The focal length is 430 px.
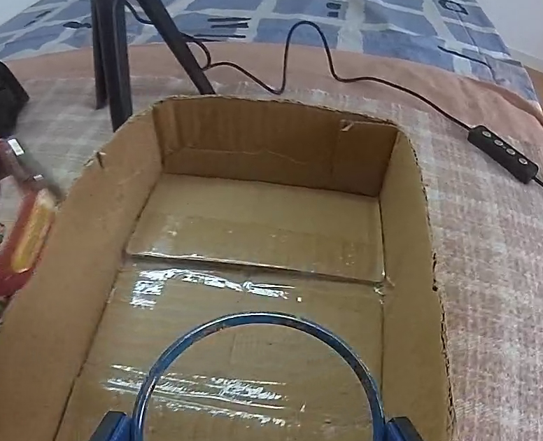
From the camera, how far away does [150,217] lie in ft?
0.894

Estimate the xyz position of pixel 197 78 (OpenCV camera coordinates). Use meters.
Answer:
(-0.065, -0.132, 0.377)

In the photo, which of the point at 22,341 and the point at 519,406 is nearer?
the point at 22,341

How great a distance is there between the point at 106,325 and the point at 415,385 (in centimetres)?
16.1

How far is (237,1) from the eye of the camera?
67.0 cm

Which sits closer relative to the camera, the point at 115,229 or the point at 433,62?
the point at 115,229

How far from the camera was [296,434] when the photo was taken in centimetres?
17.7

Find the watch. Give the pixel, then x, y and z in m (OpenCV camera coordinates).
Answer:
(26, 239), at (-0.078, 0.003, 0.122)

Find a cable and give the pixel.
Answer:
(506,152)

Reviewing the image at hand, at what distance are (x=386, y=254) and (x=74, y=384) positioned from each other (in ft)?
0.618

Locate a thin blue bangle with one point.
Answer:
(259,318)

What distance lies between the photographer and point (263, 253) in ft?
0.829

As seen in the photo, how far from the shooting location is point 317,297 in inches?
9.13

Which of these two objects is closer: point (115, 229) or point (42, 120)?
point (115, 229)

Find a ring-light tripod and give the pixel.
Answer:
[110, 29]

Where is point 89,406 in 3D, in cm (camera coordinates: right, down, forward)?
(-9.0, 8.8, 18.4)

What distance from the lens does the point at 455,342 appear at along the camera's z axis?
0.216m

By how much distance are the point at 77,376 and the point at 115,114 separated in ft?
0.632

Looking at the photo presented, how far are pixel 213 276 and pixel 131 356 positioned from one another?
6.5cm

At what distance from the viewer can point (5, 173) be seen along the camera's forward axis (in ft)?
0.474

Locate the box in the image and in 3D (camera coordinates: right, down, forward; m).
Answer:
(271, 148), at (0.000, -0.048, 0.283)

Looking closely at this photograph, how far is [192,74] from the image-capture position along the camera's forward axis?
37.1 centimetres
